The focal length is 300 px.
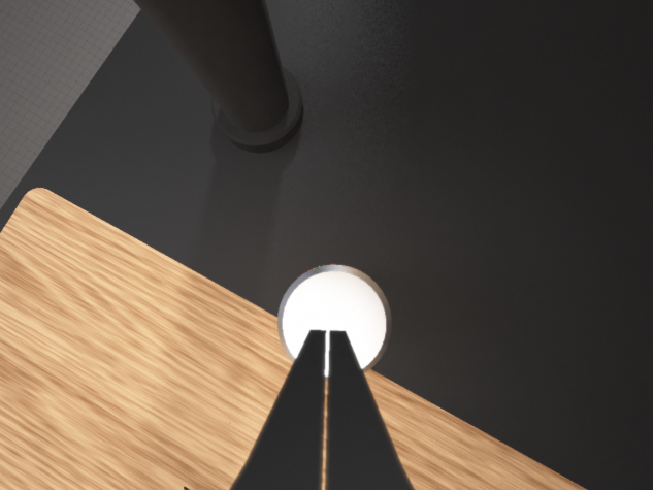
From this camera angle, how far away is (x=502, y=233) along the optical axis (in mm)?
292

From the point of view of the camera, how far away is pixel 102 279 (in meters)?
0.298

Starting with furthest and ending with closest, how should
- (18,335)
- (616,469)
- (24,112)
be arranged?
1. (24,112)
2. (18,335)
3. (616,469)

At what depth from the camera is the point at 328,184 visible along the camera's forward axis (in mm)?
302

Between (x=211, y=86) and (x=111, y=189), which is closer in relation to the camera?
(x=211, y=86)

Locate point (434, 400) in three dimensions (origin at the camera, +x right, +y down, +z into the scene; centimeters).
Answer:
(10.1, 14.5, 27.8)

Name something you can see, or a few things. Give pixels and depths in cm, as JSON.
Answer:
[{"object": "can", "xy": [336, 309], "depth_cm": 16.9}]

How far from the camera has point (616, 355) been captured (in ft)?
0.911

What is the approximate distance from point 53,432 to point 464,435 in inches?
15.18

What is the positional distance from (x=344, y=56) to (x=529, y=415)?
15.60 inches

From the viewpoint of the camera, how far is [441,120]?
306 mm

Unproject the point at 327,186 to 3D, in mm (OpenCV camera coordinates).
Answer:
(1, -59, 302)

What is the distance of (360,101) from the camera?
1.018 ft

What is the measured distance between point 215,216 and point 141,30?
223 millimetres

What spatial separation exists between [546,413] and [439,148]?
0.269m

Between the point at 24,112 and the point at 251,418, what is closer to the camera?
the point at 251,418

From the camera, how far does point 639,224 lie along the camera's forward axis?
29.0 cm

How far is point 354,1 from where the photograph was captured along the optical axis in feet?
1.057
